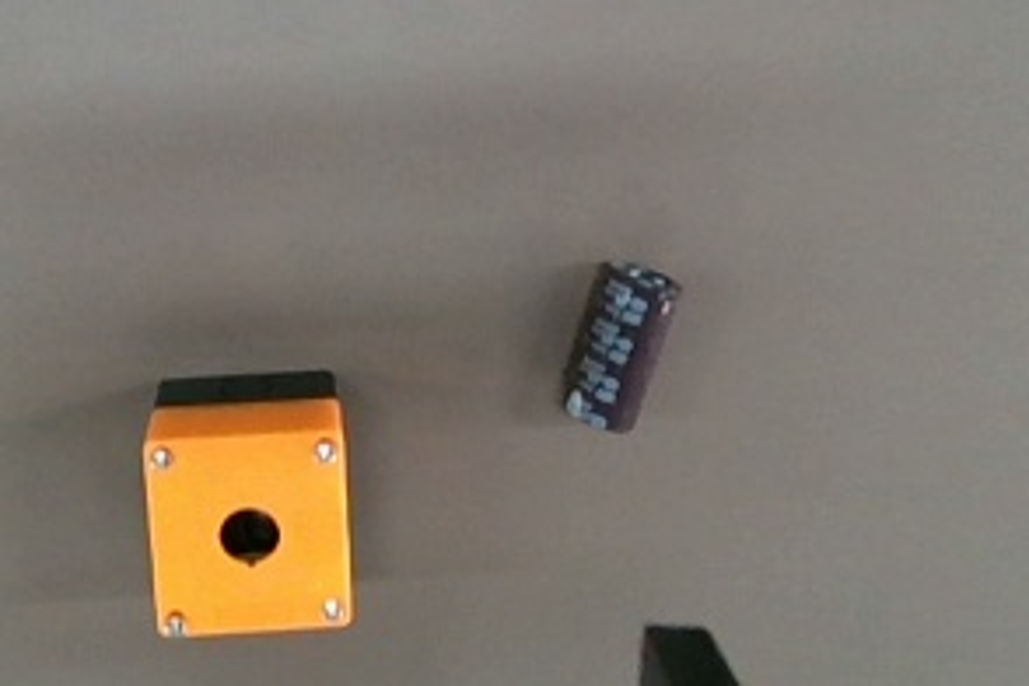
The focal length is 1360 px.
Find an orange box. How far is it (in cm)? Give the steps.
Position in the image: (246, 456)
Edge pixels: (240, 378), (252, 630)
Span in the image = √((252 − 240)² + (630 − 378)²) = 252 px
Actual span ≈ 9.4 cm
Distance = focal length × actual span ÷ span in the image = 1360 × 9.4 ÷ 252 = 50.7 cm
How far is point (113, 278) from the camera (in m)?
0.534
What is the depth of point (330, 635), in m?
0.572
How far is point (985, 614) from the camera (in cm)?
58.6
